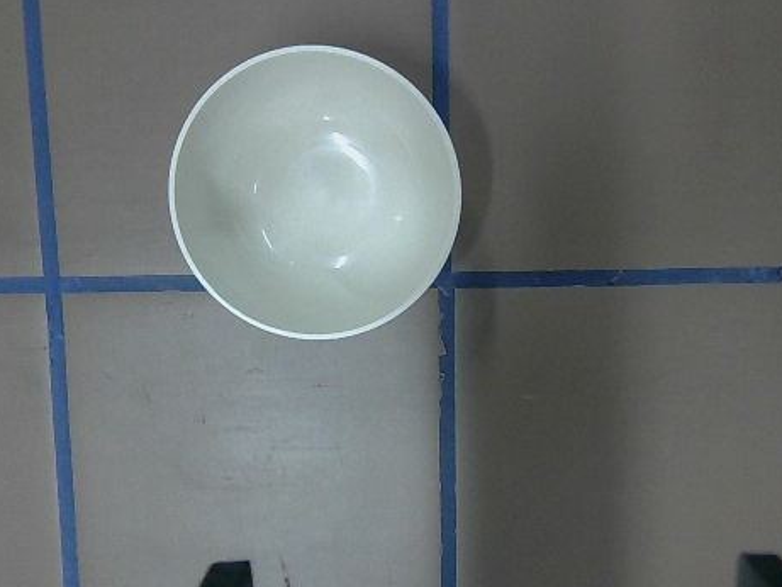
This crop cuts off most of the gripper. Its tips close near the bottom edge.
fingertips to the bowl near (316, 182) along approach axis (mm): 320
end effector lateral offset to the bowl (mm; use signs: + is right): -82
